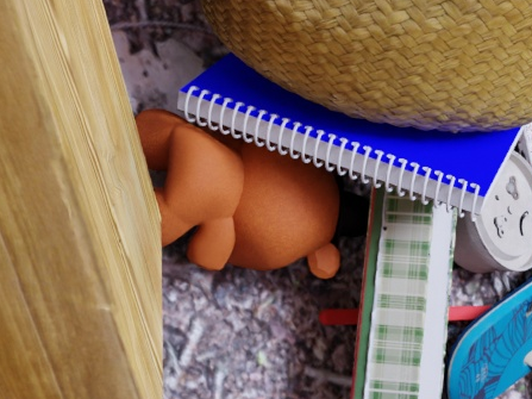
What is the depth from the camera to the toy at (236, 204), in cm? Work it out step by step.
Opposite edges: (140, 143), (364, 228)
Actual span across the view ≈ 16.4 cm
Apparent span = √((364 - 140)² + (228 - 143)²) = 240 px
Focal length ≈ 1090 px
Distance = focal length · actual span / apparent span = 1090 · 16.4 / 240 = 74.5 cm
